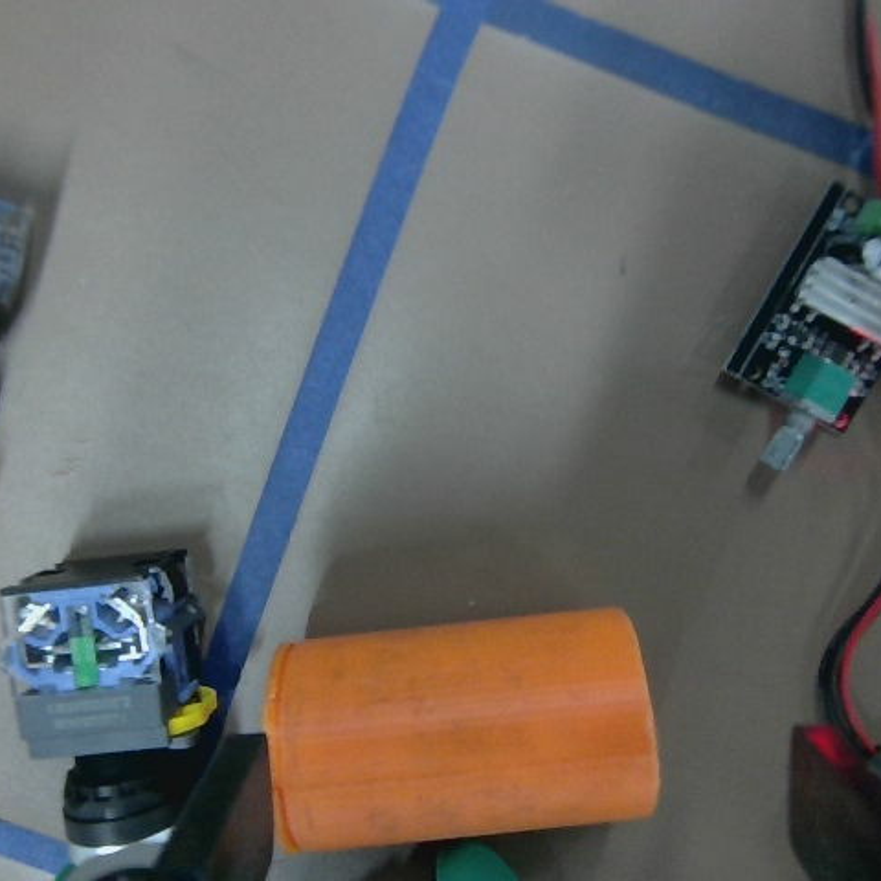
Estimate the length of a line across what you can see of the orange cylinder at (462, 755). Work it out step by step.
True size ≈ 4.3 cm
Edge pixels: (449, 627), (471, 835)
Size in the image = √((471 - 449)² + (835 - 627)²) = 209 px
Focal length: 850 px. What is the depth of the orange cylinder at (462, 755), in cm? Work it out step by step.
Depth = focal length × true size / size in the image = 850 × 4.3 / 209 = 17.5 cm
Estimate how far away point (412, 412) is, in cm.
20.8
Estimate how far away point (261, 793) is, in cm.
13.9
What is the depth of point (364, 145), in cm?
20.0
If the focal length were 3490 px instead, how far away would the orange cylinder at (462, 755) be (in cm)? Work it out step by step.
Depth = focal length × true size / size in the image = 3490 × 4.3 / 209 = 71.8 cm
